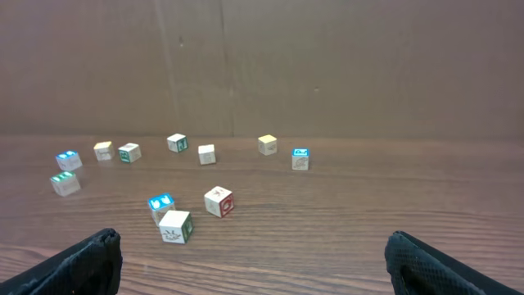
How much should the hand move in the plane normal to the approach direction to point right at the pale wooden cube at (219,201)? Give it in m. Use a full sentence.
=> The alignment correction needed for the pale wooden cube at (219,201) in the end effector's frame is 0.059 m to the left and 0.156 m down.
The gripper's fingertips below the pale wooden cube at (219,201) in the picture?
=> Yes.
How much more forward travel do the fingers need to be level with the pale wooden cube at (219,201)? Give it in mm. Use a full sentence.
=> Only counting the approach direction, the pale wooden cube at (219,201) is forward of the fingertip plane by 237 mm.
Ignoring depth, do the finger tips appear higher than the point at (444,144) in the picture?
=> No.
